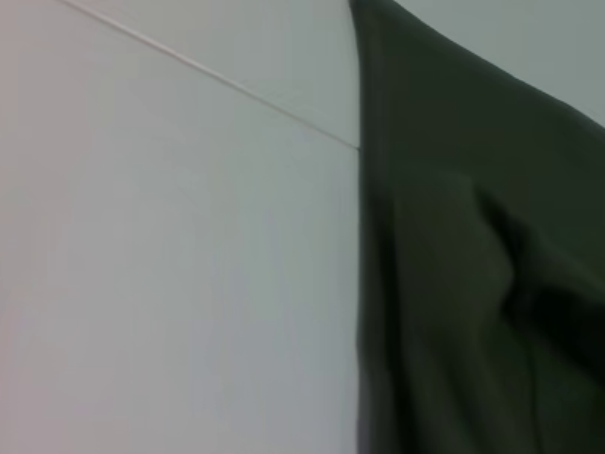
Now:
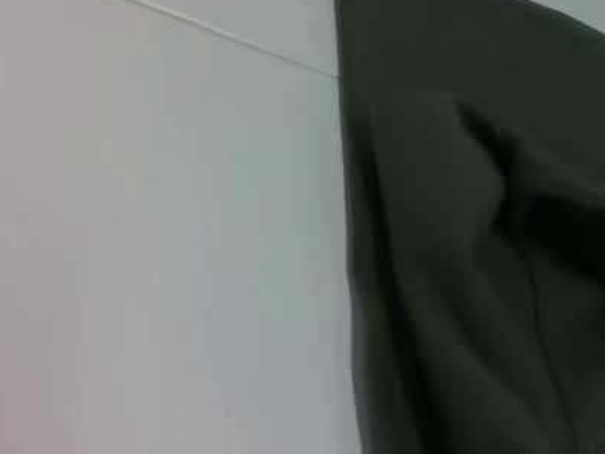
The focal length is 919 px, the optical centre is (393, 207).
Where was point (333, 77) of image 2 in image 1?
[355, 149]
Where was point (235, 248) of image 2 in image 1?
[251, 308]
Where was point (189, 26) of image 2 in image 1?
[224, 85]
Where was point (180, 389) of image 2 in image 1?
[190, 445]
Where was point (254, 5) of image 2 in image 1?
[286, 71]
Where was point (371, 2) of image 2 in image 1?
[395, 78]
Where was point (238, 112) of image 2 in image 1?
[263, 174]
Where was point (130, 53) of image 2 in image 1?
[168, 107]
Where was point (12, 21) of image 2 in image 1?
[60, 65]
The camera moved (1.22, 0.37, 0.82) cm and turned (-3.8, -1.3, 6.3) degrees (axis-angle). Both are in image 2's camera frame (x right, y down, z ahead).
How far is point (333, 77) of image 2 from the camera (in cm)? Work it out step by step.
In image 1: (355, 149)
Lens distortion: small
Without the rotation = (355, 149) rotated by (3.8, 1.3, -6.3) degrees = (366, 91)
Parallax in x = 366 - 333 = 33 px
Pixels from centre = 366 - 393 = -27 px
Depth = (focal length × move right - pixels from centre × move ahead) / parallax = (919 × 1.22 - (-27) × 0.82) / 33 = (1121.18 - (-22.14)) / 33 = 1143.32 / 33 = 34.6 cm
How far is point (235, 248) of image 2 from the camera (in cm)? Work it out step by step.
In image 1: (251, 308)
Lens distortion: small
Without the rotation = (251, 308) rotated by (3.8, 1.3, -6.3) degrees = (281, 260)
Parallax in x = 281 - 235 = 46 px
Pixels from centre = 281 - 393 = -112 px
Depth = (focal length × move right - pixels from centre × move ahead) / parallax = (919 × 1.22 - (-112) × 0.82) / 46 = (1121.18 - (-91.84)) / 46 = 1213.02 / 46 = 26.4 cm
